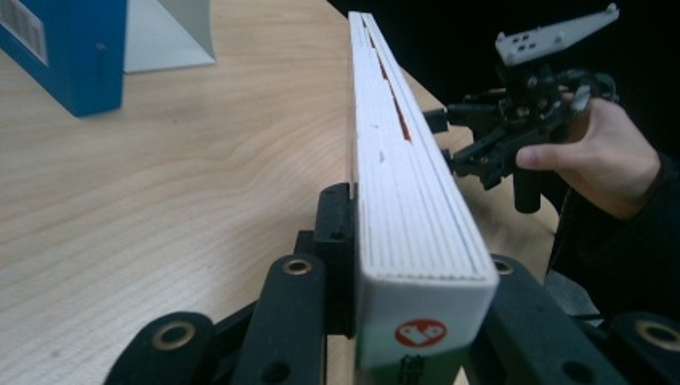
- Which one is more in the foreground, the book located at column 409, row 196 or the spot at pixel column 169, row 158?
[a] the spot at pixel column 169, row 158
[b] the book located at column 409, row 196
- [b]
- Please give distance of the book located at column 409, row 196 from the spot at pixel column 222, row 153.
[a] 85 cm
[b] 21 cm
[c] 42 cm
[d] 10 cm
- [b]
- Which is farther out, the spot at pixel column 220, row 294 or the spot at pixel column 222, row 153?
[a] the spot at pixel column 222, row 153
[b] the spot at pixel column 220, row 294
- [a]
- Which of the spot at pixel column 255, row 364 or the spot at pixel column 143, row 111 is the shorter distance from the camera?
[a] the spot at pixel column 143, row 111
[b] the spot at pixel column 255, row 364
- [b]
